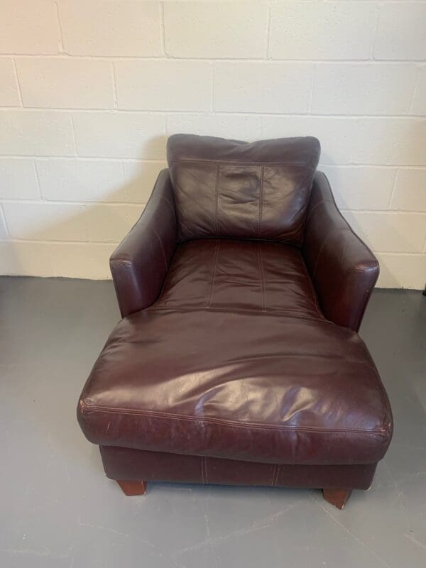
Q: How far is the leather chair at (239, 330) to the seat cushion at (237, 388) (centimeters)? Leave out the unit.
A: 22.3
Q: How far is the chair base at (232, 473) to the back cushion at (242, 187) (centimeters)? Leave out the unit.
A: 105.5
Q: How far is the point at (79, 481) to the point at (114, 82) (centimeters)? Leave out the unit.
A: 150.8
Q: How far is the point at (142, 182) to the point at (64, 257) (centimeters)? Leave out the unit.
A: 55.1
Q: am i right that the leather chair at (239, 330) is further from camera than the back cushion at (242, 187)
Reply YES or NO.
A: NO
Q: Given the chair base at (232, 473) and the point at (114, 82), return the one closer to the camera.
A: chair base at (232, 473)
